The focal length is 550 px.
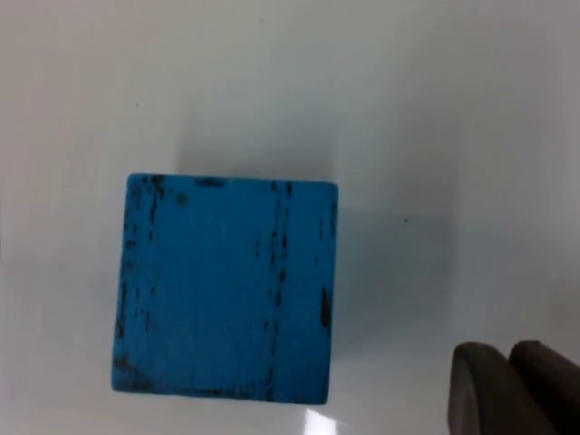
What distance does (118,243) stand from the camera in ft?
0.610

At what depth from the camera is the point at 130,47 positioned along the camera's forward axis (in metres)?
0.191

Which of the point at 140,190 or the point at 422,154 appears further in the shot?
the point at 422,154

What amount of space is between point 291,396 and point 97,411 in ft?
0.284

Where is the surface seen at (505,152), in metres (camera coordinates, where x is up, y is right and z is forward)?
(0.026, 0.070, 0.181)

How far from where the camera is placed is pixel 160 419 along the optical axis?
18.1cm

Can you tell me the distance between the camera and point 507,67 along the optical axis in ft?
0.601

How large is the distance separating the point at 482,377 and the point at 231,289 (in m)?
0.058

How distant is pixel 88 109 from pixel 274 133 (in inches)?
2.53

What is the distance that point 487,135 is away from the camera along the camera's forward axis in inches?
7.16

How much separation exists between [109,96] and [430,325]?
0.434 ft

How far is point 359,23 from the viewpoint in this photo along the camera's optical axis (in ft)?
0.614

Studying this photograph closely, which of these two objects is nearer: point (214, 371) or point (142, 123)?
point (214, 371)

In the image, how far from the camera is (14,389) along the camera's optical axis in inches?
7.26

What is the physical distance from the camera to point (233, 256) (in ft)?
0.427

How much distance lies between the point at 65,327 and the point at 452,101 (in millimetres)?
148

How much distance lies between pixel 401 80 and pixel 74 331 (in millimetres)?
137

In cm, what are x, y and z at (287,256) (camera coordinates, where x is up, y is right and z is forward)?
(-0.6, 0.0, 13.0)

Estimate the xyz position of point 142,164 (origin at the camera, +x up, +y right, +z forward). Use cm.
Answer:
(2.3, -5.0, 18.8)

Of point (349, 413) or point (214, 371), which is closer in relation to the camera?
point (214, 371)

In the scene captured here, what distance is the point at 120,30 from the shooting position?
0.630 feet
